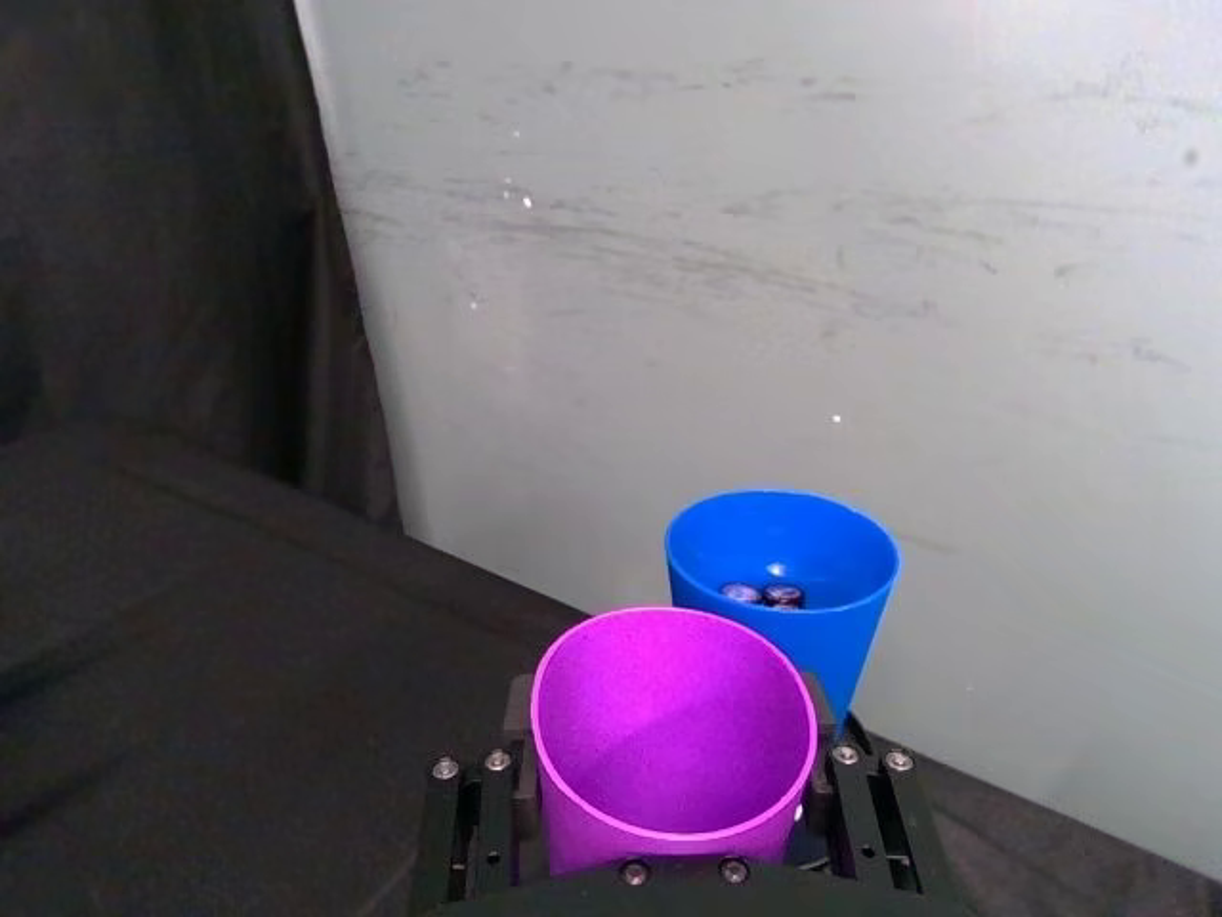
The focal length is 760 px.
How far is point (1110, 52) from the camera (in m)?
0.418
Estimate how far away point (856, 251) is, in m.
0.545
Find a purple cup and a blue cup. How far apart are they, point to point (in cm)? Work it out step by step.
Purple cup: at (673, 721), depth ≈ 16.5 cm
Blue cup: at (760, 539), depth ≈ 23.6 cm
Difference across the image ≈ 4.7 cm
Depth difference = 23.6 - 16.5 = 7.1 cm
Distance = √(difference across the image² + depth difference²) = √(4.7² + 7.1²) = 8.5 cm
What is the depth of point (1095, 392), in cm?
48.8
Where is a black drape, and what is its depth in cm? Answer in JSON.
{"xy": [180, 287], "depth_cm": 72.5}
